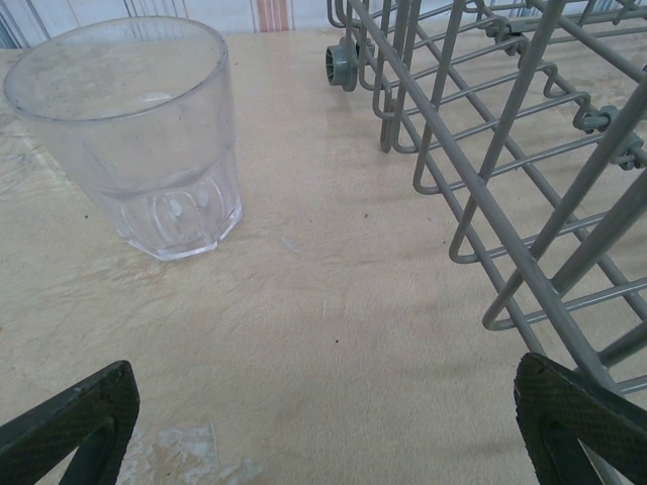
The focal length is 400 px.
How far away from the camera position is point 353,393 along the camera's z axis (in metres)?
0.160

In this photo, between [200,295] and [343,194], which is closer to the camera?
[200,295]

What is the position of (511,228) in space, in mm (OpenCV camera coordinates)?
(52, -3, 107)

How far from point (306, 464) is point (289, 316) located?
0.202ft

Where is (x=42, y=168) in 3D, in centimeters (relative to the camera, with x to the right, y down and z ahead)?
(-18.0, -4.7, 25.4)

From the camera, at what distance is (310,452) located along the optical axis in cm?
14.7

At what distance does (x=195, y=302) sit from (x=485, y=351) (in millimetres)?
133

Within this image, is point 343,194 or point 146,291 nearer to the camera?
point 146,291

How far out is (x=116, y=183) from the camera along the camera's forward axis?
0.154 m

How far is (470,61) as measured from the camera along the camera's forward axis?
0.325 m

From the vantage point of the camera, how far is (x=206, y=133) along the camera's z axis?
0.159 m

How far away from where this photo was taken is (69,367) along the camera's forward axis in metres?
0.169

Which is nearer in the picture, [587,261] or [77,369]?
[587,261]

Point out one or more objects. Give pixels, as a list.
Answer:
- dish rack (504, 153)
- clear cup (142, 131)

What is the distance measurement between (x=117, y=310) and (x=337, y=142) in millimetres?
164

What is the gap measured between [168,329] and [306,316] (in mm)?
64

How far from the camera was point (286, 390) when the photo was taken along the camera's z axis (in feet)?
0.529

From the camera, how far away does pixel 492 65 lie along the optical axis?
1.054 ft
